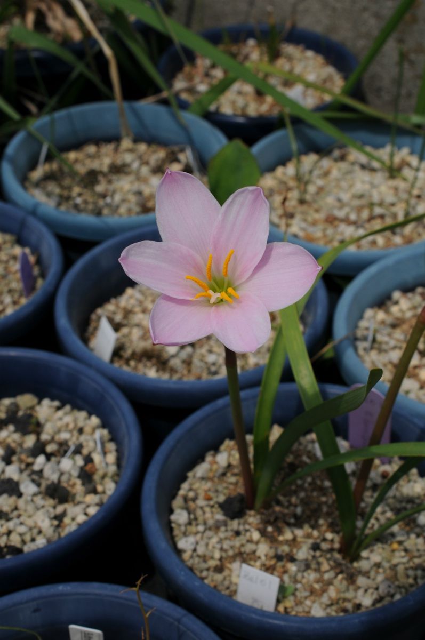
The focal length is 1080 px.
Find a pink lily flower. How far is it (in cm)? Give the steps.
Location: (216, 265)
Endpoints: (156, 217), (275, 310)
Size in pixels = sqrt((275 - 156)^2 + (310 - 217)^2) = 151 px
Physical size: about 5.6 cm
Distance = focal length * physical size / size in pixels = 1080 * 5.6 / 151 = 40.1 cm
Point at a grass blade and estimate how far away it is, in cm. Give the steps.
Location: (323, 428)
Endpoints: (285, 308), (351, 544)
Size in pixels = sqrt((351 - 285)^2 + (544 - 308)^2) = 245 px
Physical size: about 10.4 cm
Distance = focal length * physical size / size in pixels = 1080 * 10.4 / 245 = 45.8 cm
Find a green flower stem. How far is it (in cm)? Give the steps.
Location: (239, 426)
Endpoints: (226, 346), (251, 508)
Size in pixels = sqrt((251 - 226)^2 + (508 - 346)^2) = 164 px
Physical size: about 6.8 cm
Distance = focal length * physical size / size in pixels = 1080 * 6.8 / 164 = 44.8 cm
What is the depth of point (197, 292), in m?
0.412
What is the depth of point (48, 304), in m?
0.605
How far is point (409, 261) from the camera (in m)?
0.609
